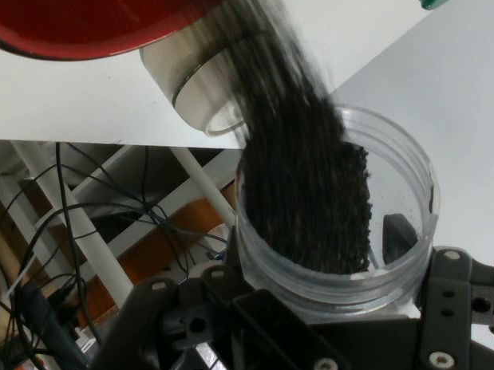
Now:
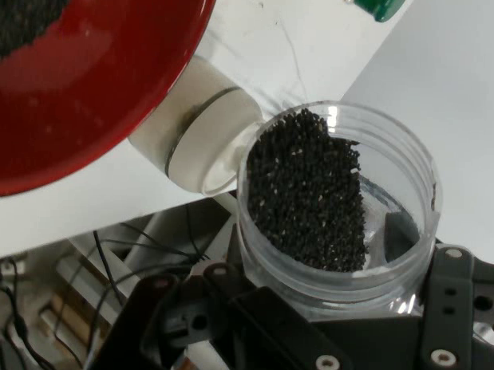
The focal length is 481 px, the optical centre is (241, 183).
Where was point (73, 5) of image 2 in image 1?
out of view
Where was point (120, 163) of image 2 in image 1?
[120, 81]
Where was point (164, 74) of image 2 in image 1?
out of view
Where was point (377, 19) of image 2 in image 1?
[423, 6]
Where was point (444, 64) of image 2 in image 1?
[434, 85]
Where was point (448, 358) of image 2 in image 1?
on the gripper
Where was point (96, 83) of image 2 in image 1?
out of view
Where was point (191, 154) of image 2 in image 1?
[207, 87]
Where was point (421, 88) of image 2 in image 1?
[406, 102]
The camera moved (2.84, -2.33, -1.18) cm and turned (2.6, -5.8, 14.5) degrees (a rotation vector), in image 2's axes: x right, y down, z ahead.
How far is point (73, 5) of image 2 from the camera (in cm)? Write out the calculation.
Match in image 1: out of view, so can't triangulate
Depth by eye: about 22.9 cm
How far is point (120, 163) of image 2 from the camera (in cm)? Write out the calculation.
Match in image 1: (120, 81)
Lens distortion: small
Corrected for the turn = (120, 81) rotated by (-2.6, 5.8, -14.5) degrees = (153, 132)
Parallax in x = 153 - 120 = 33 px
Pixels from centre = 153 - 241 = -88 px
Depth = (focal length * move right - pixels from centre * move ahead) / parallax = (481 * 2.84 - (-88) * (-1.18)) / 33 = (1366.04 - 103.84) / 33 = 1262.2 / 33 = 38.2 cm
